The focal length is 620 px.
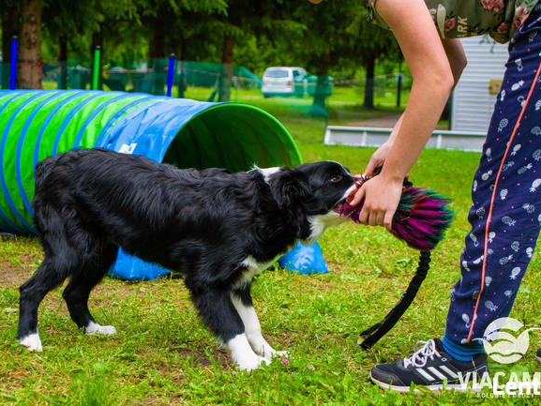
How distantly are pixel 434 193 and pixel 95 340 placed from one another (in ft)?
6.46

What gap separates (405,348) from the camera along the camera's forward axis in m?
3.44

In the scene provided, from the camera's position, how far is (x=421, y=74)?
233 cm

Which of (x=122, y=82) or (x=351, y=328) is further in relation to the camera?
(x=122, y=82)

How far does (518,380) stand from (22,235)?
186 inches

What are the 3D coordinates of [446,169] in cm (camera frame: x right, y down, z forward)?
(347, -66, 1228)

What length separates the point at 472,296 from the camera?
2541 millimetres

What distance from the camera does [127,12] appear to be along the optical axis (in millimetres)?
15546

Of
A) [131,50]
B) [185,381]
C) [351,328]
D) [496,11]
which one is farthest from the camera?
[131,50]

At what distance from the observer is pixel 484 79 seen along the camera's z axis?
64.7 feet

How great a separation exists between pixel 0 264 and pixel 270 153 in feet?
8.12

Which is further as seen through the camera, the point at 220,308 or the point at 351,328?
the point at 351,328

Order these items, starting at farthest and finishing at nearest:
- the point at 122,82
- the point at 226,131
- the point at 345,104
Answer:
1. the point at 345,104
2. the point at 122,82
3. the point at 226,131

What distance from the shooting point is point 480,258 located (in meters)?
2.51

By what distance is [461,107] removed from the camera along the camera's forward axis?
2013 cm

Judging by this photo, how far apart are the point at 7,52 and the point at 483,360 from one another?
16.0 m

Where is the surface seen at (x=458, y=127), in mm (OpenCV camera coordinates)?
(6066, -2446, 20097)

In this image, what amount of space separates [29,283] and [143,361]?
0.77 meters

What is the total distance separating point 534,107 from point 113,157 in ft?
7.38

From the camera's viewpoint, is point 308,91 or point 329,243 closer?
point 329,243

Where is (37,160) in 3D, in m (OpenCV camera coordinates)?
(-1.95, -0.35, 5.14)

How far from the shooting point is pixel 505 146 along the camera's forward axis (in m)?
2.45

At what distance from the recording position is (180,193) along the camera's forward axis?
10.9 feet
